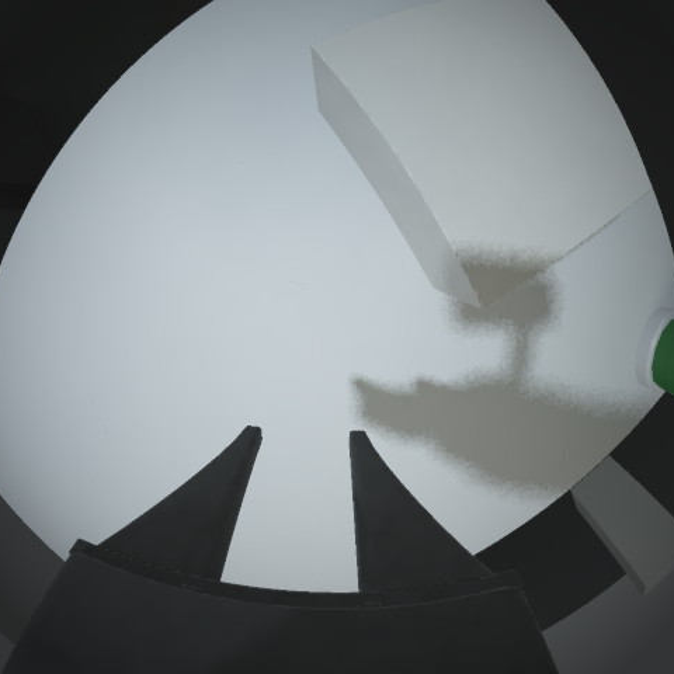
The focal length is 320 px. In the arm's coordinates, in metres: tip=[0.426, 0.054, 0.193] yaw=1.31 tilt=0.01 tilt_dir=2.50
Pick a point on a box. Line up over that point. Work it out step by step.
Box: at (480, 136)
Spot straight below the gripper: (317, 352)
Gap right in the picture: about 0.067 m
Gap up in the picture: about 0.124 m
Picture right, in the arm's axes = (cos(yaw), sin(yaw)) = (cos(1.31), sin(1.31)) = (0.258, 0.966)
Picture up, in the arm's axes = (-sin(yaw), cos(yaw)) = (-0.966, 0.258)
Move = gap right * picture right + gap up * picture up = 0.067 * (0.258, 0.966) + 0.124 * (-0.966, 0.258) = (-0.102, 0.097) m
New position = tip + move = (0.426, 0.054) + (-0.102, 0.097) = (0.324, 0.151) m
Distance to move = sqrt((-0.102)^2 + 0.097^2) = 0.141 m
Lined up before the move (within 0.02 m)? 0.141 >= 0.02, so no
